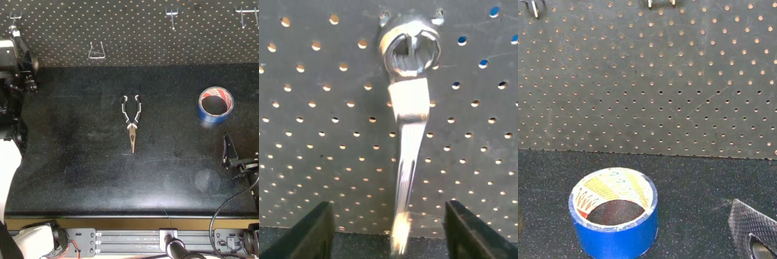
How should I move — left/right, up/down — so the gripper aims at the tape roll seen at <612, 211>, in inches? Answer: 0.7 in left, 5.9 in down
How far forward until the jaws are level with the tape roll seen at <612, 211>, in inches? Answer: 5.3 in
